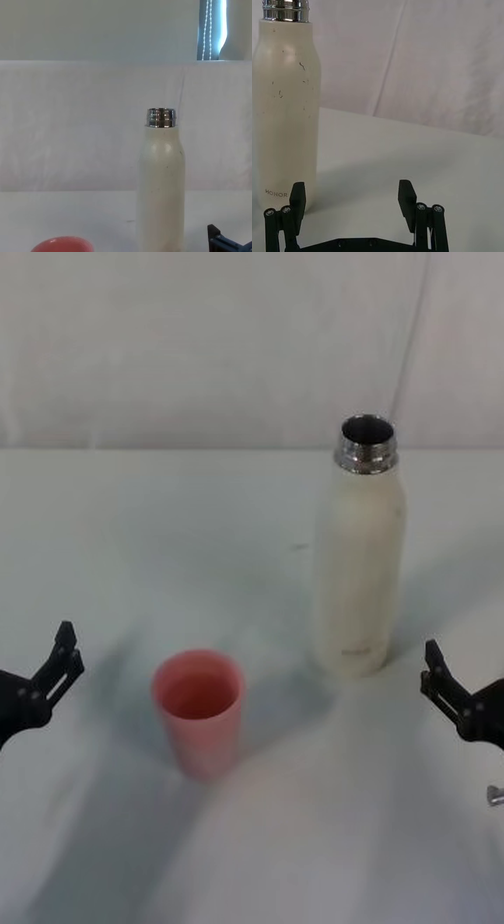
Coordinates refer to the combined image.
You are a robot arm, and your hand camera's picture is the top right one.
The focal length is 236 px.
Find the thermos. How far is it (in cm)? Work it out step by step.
Position in the image: (286, 103)
Edge pixels: (252, 100), (319, 100)
Apparent size = 319 − 252 = 67 px
Real size ≈ 6.0 cm
Distance = focal length × real size ÷ apparent size = 236 × 6.0 ÷ 67 = 21.1 cm
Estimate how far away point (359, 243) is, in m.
0.13
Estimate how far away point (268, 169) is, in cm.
22.3
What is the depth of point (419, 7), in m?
0.48
